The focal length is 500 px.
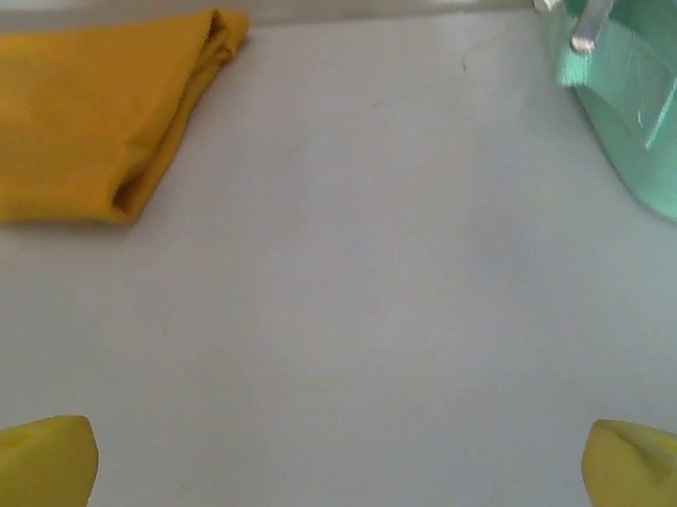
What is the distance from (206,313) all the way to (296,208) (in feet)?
0.234

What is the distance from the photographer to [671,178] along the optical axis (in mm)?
202

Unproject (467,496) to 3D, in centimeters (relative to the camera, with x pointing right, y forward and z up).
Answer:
(4.0, 15.1, -7.5)

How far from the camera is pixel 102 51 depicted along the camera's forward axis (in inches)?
14.02

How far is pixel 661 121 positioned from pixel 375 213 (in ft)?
0.403

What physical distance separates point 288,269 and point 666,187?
163mm

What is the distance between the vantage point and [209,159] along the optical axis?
290 millimetres

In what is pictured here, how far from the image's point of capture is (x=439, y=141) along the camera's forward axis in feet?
0.891

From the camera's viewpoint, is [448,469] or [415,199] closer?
[448,469]

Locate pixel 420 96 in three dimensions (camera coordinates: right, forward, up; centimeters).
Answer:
(5.0, 30.4, 9.5)

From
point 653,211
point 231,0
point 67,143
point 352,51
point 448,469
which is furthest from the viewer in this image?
point 231,0

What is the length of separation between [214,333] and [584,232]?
16.4 cm

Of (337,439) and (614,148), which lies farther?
(614,148)

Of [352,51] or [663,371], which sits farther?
[352,51]

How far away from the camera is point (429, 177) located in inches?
9.96

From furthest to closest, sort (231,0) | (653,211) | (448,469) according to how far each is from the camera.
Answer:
(231,0), (653,211), (448,469)

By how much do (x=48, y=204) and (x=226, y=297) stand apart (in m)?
0.117

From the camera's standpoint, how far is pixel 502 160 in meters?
0.254

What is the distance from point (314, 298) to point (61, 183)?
6.31 inches

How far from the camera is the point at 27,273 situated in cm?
24.6

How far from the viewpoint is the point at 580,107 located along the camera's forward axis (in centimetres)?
27.4

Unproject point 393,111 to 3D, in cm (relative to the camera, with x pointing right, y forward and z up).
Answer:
(3.3, 29.6, 8.4)

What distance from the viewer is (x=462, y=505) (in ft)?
0.492
